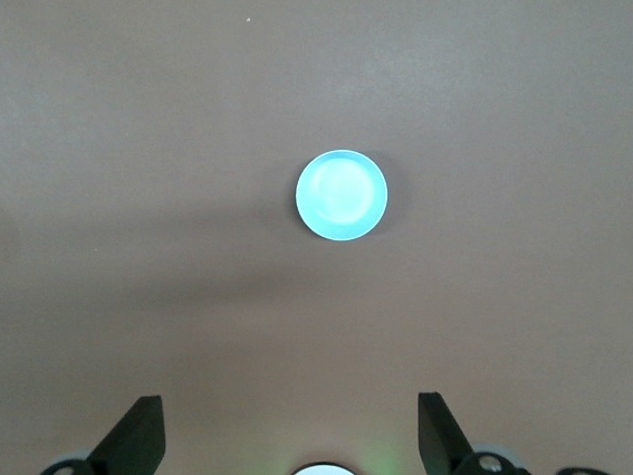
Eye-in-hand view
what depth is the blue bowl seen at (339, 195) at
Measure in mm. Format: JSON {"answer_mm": 605}
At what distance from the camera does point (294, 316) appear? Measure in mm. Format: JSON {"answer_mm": 656}
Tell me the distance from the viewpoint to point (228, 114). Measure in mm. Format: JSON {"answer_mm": 587}
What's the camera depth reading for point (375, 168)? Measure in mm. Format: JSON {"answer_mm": 578}
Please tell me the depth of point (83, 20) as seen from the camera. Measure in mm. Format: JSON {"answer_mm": 566}
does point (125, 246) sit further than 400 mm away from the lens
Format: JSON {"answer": true}
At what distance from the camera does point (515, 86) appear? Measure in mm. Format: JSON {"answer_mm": 563}
